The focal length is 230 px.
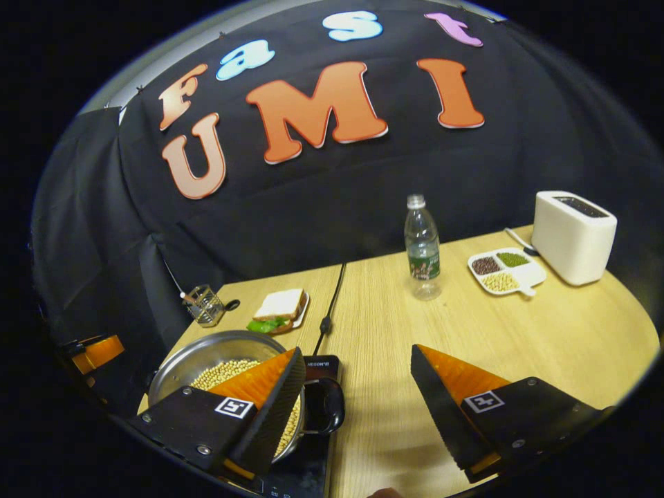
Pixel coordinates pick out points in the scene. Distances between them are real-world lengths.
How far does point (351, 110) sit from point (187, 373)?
30.72 inches

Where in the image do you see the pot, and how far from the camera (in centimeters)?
(214, 350), 32.5 centimeters

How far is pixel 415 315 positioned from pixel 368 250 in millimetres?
346

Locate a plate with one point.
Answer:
[301, 315]

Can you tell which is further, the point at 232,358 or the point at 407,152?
the point at 407,152

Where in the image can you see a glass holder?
[205, 305]

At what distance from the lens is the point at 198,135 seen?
0.56m

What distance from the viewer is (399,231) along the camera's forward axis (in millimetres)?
651

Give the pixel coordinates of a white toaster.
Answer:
(573, 235)

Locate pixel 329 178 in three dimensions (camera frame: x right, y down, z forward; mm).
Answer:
(-10, -227, 597)

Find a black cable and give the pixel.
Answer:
[333,297]

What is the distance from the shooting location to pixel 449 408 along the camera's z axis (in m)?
0.06

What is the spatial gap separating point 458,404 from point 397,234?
629 mm

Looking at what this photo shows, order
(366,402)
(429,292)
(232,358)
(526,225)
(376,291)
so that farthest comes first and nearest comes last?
(526,225), (376,291), (429,292), (232,358), (366,402)

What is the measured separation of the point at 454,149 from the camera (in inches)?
19.59

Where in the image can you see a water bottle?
(422, 245)

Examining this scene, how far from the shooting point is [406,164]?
0.55 m

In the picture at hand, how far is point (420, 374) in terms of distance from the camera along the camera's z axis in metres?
0.11

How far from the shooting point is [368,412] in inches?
8.91

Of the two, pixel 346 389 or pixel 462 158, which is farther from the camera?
pixel 462 158

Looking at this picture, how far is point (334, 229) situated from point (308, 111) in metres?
0.41

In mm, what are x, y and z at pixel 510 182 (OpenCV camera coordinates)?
(561, -253, 506)

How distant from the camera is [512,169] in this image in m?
0.48
